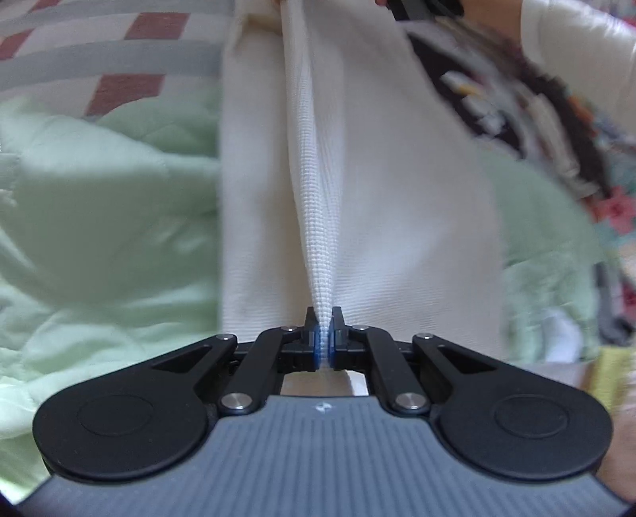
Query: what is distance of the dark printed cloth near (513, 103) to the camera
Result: Approximately 60.1 centimetres.
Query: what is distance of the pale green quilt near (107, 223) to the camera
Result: Approximately 15.8 centimetres.
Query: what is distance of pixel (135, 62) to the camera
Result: Approximately 21.6 centimetres.
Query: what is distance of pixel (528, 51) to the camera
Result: Approximately 59.0 centimetres.
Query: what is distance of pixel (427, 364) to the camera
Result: Approximately 8.1 centimetres.
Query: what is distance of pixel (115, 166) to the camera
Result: Approximately 15.6 centimetres.
